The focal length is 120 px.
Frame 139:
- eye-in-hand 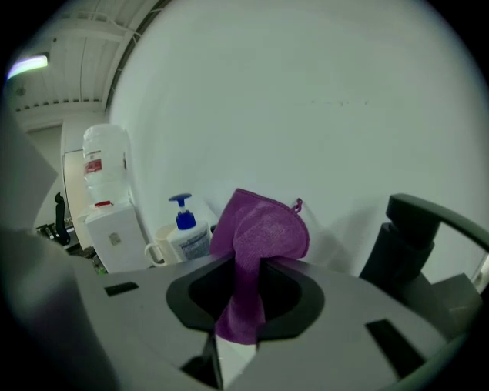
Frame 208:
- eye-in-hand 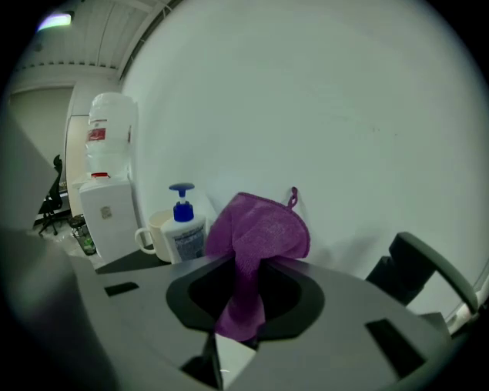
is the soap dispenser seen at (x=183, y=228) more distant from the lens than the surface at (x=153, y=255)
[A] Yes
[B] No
[B] No
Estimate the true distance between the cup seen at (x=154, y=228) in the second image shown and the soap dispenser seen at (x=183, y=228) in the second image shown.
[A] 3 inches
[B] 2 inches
[A] 3 inches
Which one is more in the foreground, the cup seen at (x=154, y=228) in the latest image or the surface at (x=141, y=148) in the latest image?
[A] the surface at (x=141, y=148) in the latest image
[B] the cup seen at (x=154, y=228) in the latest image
[B] the cup seen at (x=154, y=228) in the latest image
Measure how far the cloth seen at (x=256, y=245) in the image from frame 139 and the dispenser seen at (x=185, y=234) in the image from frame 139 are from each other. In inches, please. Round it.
5 inches
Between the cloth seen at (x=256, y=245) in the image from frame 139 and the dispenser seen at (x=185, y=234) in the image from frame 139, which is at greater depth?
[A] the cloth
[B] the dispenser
[B] the dispenser
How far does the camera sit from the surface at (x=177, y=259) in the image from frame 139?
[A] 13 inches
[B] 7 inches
[B] 7 inches
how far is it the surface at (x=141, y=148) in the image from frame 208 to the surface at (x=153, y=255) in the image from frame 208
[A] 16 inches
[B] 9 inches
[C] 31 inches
[A] 16 inches
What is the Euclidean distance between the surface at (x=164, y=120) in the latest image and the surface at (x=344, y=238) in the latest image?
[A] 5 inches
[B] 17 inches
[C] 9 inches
[B] 17 inches
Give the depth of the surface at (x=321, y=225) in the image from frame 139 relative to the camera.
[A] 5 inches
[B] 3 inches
[A] 5 inches
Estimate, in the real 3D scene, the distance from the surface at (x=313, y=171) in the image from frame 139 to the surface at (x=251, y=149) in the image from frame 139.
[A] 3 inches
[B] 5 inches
[A] 3 inches
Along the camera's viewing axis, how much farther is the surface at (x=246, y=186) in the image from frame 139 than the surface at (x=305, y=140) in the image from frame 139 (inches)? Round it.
2 inches
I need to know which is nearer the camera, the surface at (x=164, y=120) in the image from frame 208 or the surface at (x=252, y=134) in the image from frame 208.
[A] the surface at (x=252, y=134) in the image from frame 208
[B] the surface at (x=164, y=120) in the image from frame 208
[A] the surface at (x=252, y=134) in the image from frame 208
